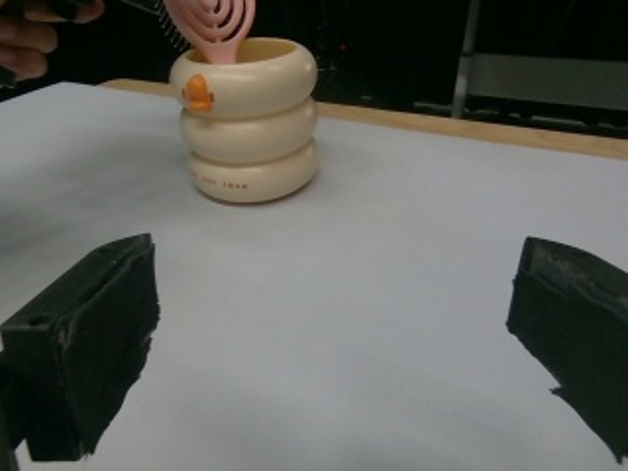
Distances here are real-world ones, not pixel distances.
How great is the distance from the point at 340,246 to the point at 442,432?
127 millimetres

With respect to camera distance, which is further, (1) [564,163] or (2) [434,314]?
(1) [564,163]

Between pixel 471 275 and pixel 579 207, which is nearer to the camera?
pixel 471 275

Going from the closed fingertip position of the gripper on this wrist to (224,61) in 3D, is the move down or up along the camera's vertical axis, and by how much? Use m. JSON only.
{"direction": "up", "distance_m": 0.128}

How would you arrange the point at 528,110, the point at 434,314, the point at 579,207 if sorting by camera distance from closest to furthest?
the point at 434,314 → the point at 579,207 → the point at 528,110

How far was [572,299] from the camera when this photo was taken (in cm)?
7.6

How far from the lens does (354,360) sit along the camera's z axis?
19.9 cm

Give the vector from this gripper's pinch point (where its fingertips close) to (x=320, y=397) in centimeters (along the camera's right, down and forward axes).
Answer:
(0.0, 6.3, 7.1)

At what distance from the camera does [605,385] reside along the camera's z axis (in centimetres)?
7.0

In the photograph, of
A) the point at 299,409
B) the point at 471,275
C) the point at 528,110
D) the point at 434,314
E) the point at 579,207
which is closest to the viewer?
the point at 299,409

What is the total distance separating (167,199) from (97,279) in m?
0.266

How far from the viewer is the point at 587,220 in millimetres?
283

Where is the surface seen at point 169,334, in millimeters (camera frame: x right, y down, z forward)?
(-74, 51, 214)

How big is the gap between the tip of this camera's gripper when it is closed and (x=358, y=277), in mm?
136

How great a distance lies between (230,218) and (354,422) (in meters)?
0.170

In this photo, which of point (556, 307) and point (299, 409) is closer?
point (556, 307)

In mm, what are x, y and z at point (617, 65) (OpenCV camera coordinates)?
(957, -538, 1397)

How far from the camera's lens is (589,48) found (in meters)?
1.451

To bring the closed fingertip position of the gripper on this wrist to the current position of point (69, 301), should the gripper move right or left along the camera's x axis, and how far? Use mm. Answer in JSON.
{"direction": "left", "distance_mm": 41}

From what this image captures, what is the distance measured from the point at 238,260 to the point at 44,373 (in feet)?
0.663

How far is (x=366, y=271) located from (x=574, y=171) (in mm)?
203

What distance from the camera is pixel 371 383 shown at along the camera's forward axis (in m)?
0.189

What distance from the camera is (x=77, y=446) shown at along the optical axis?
65 millimetres

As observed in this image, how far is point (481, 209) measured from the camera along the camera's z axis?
0.980ft

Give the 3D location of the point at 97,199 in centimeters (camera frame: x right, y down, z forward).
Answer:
(-17.2, -2.9, 32.9)

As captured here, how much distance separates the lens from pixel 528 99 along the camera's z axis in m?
1.573

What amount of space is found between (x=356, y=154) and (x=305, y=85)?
0.108m
